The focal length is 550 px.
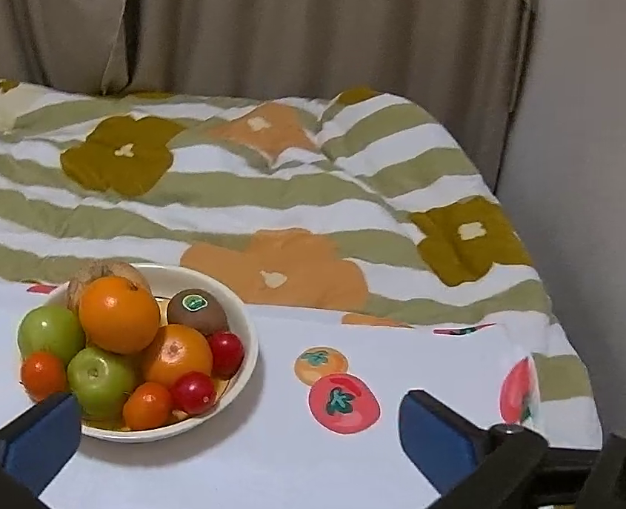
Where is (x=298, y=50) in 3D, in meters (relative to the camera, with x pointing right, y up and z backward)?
(-0.028, 0.529, -1.373)

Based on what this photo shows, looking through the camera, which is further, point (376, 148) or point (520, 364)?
point (376, 148)

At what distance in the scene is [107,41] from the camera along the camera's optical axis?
117.5 cm

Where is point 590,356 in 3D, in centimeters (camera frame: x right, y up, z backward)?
(56.6, -19.7, -100.4)

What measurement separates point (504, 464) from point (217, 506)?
12.33 inches

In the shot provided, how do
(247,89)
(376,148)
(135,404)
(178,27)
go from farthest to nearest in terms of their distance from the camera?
1. (247,89)
2. (178,27)
3. (376,148)
4. (135,404)

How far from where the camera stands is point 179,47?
1.344 meters

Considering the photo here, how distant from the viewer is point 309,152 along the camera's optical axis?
46.12 inches

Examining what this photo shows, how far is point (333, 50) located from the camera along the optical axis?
138.3 cm

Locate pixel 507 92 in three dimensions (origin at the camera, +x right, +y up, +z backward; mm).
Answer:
(532, 429, -1379)

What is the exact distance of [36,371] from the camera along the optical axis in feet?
1.120

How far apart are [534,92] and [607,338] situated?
660 millimetres

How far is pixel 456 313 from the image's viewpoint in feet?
2.598

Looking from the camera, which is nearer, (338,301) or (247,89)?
(338,301)

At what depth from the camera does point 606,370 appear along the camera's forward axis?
0.941 m

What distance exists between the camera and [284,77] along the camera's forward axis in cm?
141.8

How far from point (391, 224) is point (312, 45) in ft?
2.209

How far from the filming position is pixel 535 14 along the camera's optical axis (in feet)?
4.087

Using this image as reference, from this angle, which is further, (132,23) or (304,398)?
(132,23)

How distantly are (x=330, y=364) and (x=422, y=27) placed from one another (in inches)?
45.66

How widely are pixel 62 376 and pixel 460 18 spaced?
4.350 feet

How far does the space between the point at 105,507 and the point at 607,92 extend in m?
1.098

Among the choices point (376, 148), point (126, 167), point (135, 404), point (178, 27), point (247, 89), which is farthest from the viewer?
point (247, 89)
